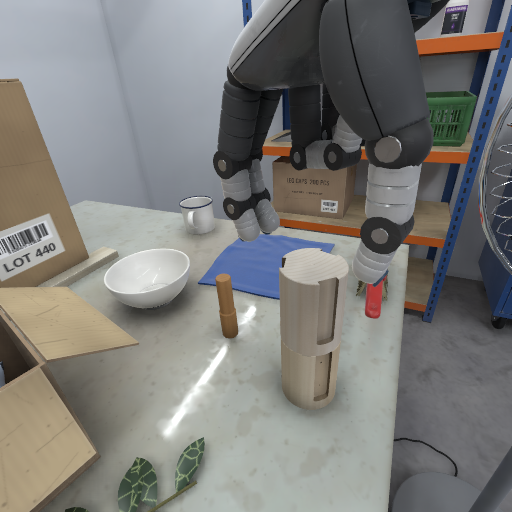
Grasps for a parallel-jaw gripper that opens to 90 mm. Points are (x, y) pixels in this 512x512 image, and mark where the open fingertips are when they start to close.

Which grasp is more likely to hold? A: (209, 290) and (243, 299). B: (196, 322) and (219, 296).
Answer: A

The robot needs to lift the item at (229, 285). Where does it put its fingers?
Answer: [[210, 297], [240, 293]]

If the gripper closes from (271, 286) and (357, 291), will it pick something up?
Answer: Yes

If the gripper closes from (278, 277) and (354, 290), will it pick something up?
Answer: Yes

